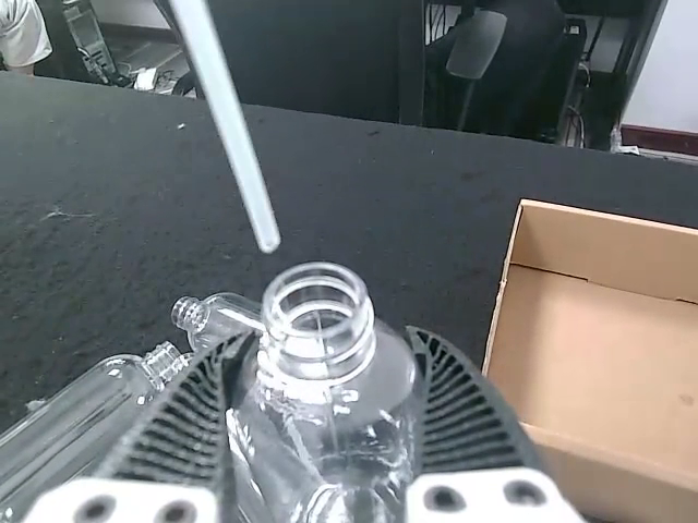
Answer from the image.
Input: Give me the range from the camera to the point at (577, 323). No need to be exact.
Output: 0.28 meters
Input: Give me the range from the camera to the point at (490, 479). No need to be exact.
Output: 0.08 meters
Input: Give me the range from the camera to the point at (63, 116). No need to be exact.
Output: 0.49 meters
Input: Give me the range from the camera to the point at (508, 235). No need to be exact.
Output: 0.33 meters
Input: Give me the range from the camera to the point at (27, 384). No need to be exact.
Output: 0.28 meters
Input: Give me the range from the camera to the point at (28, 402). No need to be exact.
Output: 0.27 meters
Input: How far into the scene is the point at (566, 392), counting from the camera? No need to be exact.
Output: 0.25 meters
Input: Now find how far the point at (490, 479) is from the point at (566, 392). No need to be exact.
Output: 0.20 meters
